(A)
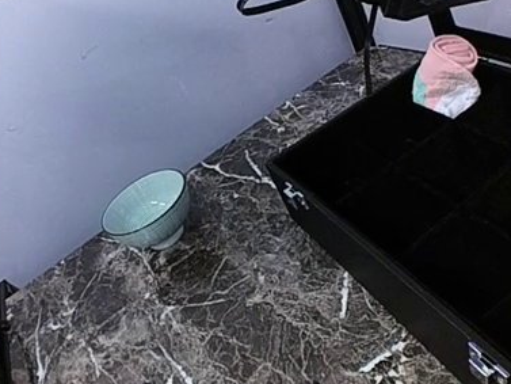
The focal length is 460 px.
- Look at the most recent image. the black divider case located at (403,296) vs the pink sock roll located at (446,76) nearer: the black divider case
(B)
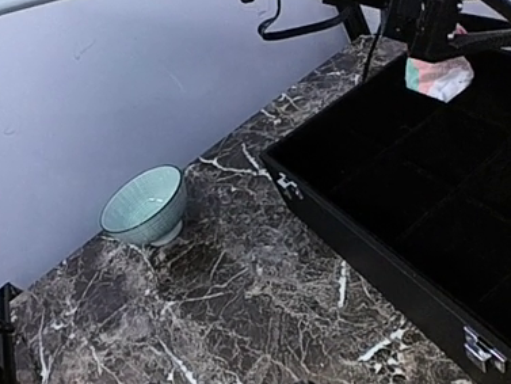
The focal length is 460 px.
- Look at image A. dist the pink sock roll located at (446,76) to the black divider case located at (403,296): 23 centimetres
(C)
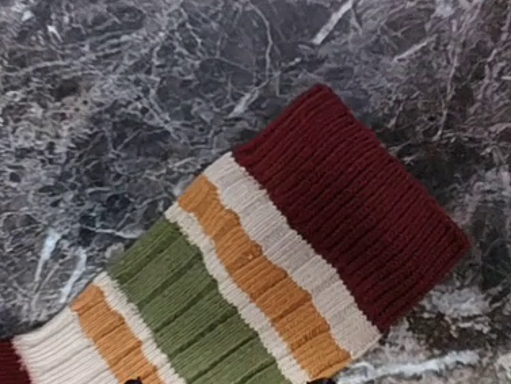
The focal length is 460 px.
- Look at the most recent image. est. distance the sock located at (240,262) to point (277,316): 2 centimetres
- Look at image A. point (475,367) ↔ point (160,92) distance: 56 centimetres
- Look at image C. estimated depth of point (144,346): 15 centimetres
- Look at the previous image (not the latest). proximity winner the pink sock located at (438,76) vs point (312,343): point (312,343)
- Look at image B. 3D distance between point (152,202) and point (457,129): 36 centimetres
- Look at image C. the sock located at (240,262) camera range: 15 centimetres
